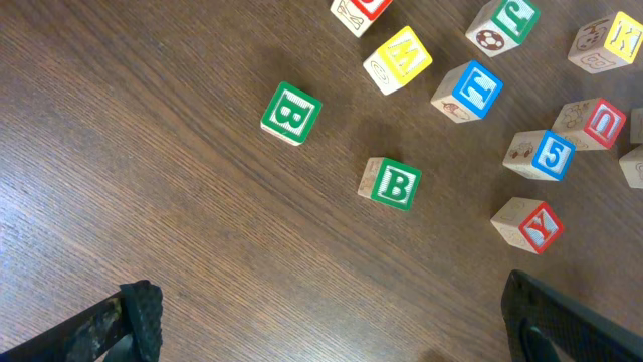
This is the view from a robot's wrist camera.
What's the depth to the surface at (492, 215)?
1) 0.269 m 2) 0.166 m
1
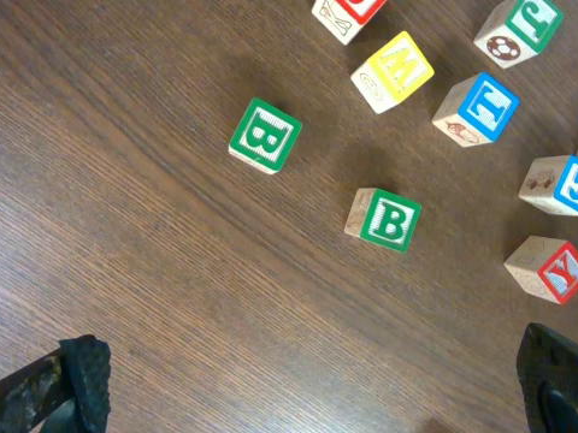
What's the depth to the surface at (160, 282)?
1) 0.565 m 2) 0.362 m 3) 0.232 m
3
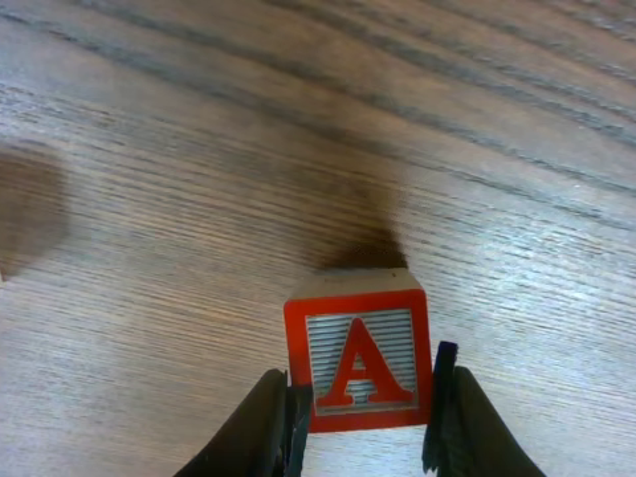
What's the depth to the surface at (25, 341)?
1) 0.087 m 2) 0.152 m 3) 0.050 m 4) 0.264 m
2
